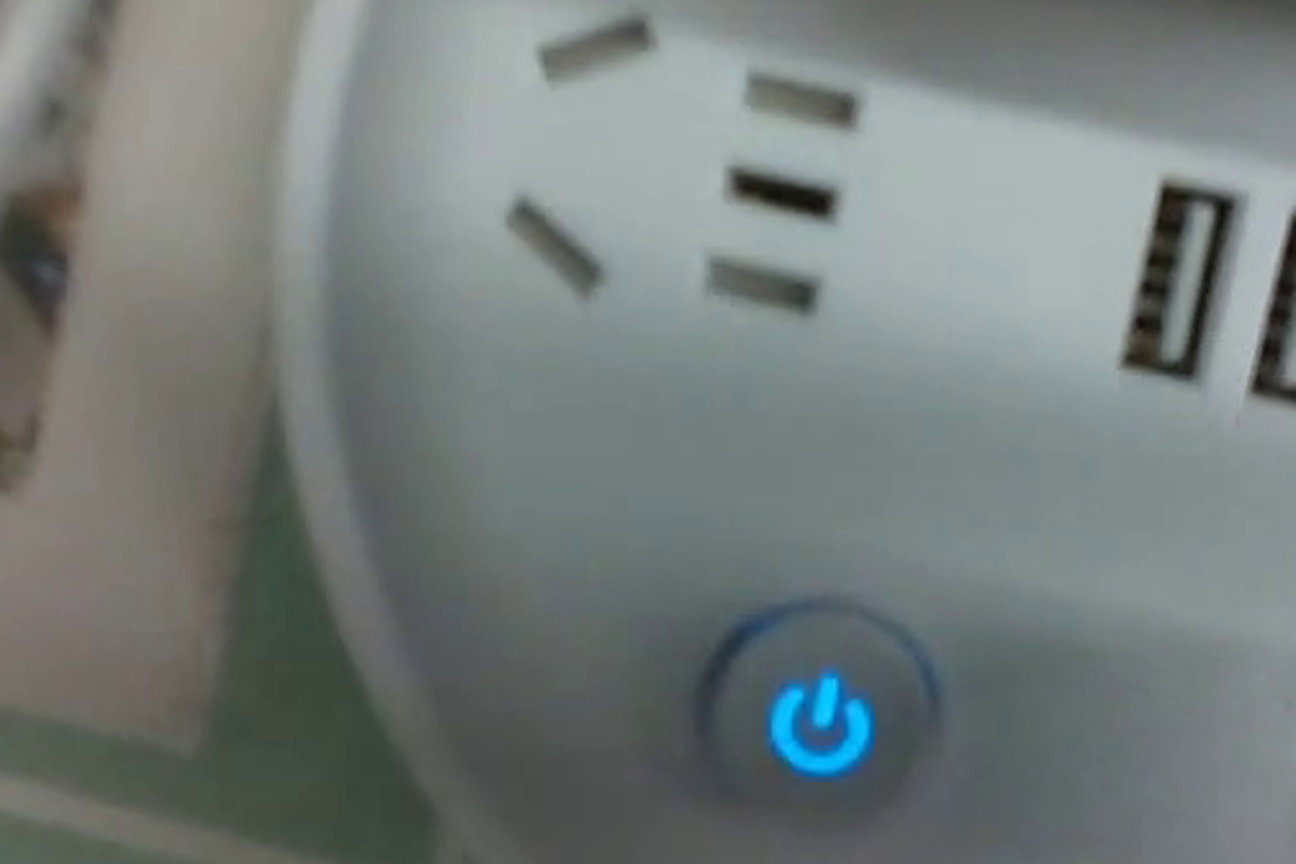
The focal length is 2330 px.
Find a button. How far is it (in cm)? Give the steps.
Location: (824, 698)
Opposite edges: (698, 708), (937, 708)
Size in the image = 937 - 698 = 239 px
True size ≈ 1.6 cm
Distance from the camera = focal length × true size / size in the image = 2330 × 1.6 / 239 = 15.6 cm
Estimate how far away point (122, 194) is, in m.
0.18
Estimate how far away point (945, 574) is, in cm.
15.7
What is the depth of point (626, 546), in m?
0.16
